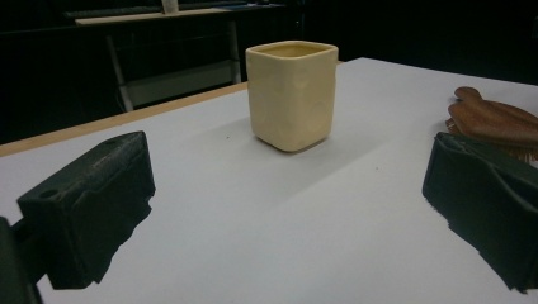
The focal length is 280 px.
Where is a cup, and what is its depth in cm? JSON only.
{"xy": [292, 95], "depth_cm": 27.6}
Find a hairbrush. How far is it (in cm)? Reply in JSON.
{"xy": [490, 120], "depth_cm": 27.8}
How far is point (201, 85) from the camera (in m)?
1.808
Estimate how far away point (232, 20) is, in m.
1.201
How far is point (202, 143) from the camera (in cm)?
34.8
